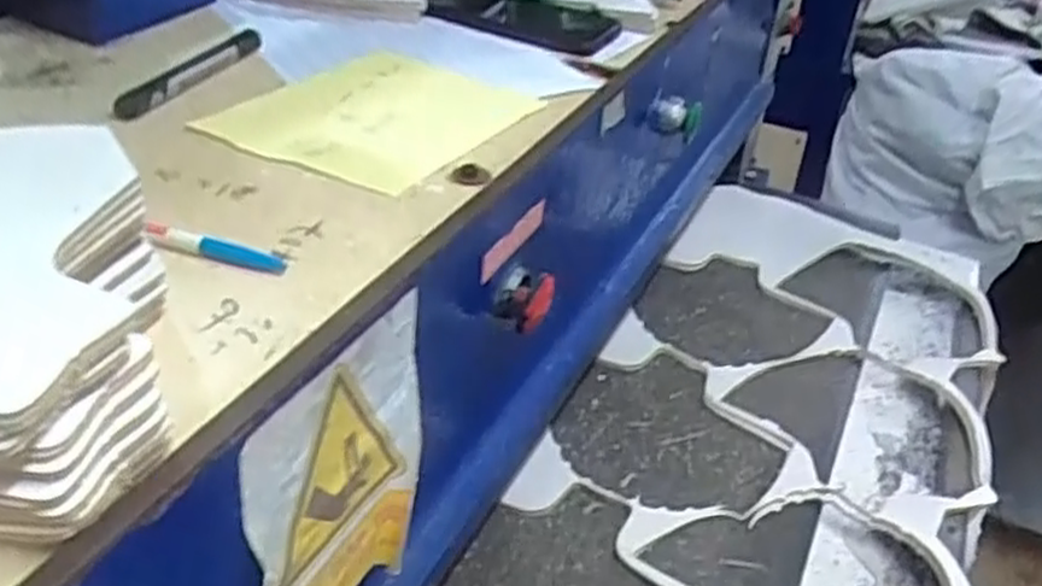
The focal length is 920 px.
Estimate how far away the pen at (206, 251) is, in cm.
43.9
